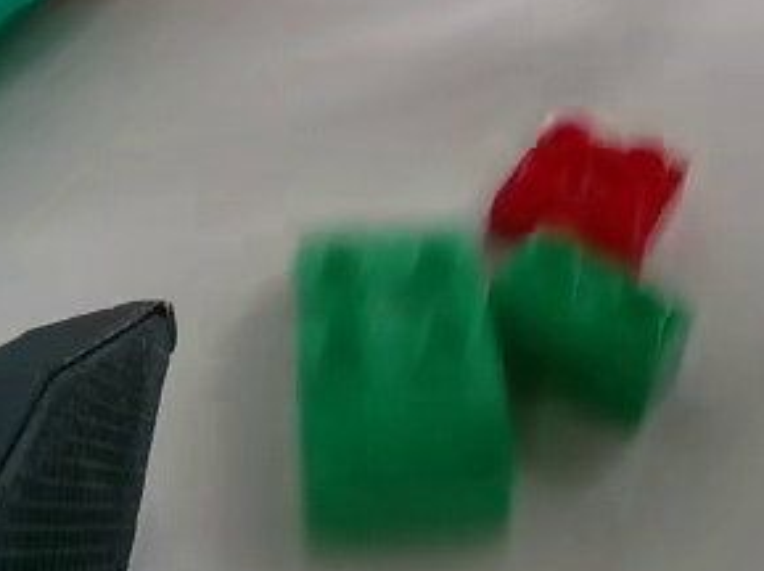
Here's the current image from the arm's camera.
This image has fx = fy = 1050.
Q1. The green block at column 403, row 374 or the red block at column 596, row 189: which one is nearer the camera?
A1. the green block

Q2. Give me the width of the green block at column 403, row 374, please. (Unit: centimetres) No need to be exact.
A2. 3 centimetres

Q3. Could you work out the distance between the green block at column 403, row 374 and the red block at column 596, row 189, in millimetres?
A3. 61 millimetres

